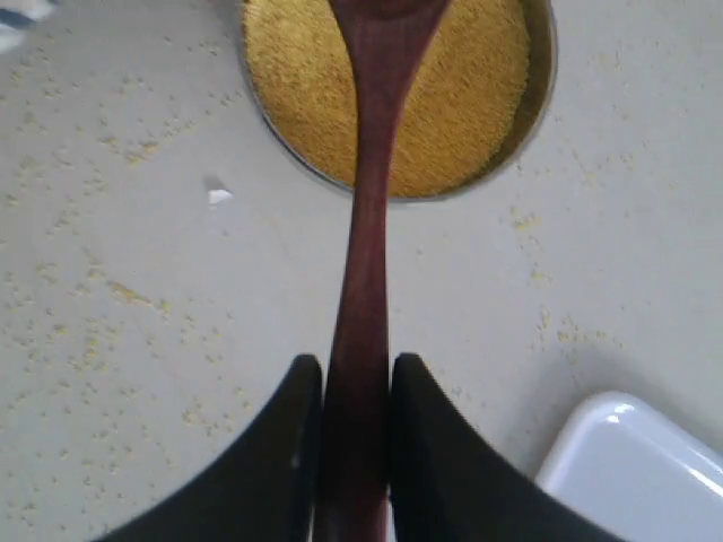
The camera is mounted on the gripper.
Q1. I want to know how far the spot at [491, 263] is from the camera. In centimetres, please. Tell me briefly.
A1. Approximately 30.6 cm.

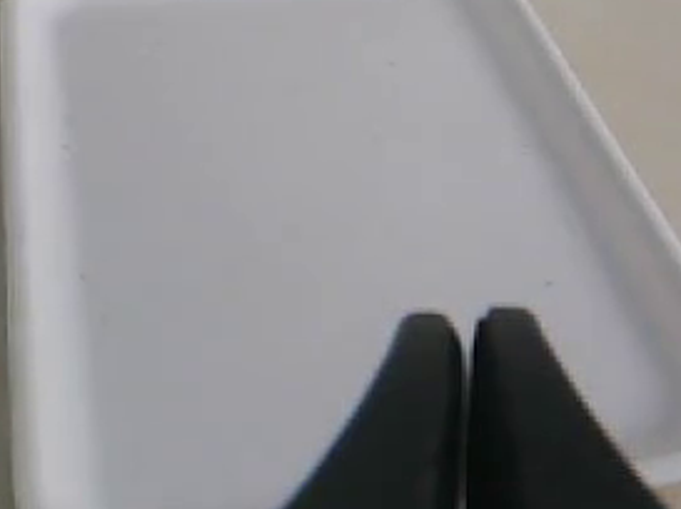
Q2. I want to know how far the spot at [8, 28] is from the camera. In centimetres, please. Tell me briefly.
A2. Approximately 44.8 cm.

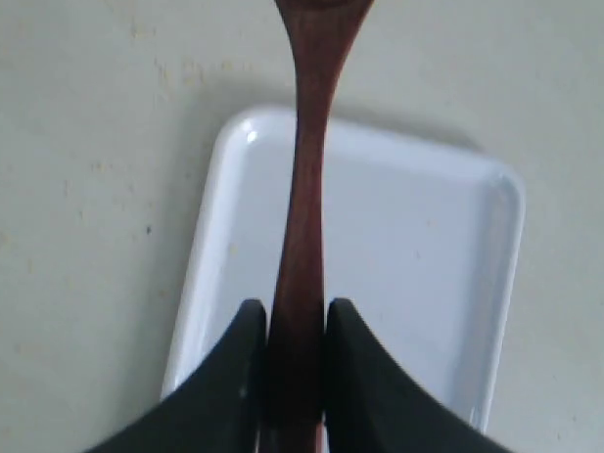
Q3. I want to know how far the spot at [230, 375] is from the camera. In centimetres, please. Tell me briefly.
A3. Approximately 8.2 cm.

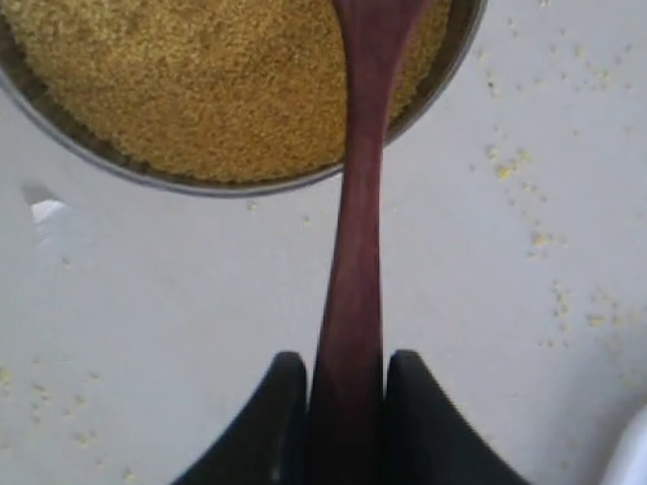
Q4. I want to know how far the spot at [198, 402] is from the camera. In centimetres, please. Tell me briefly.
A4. Approximately 23.2 cm.

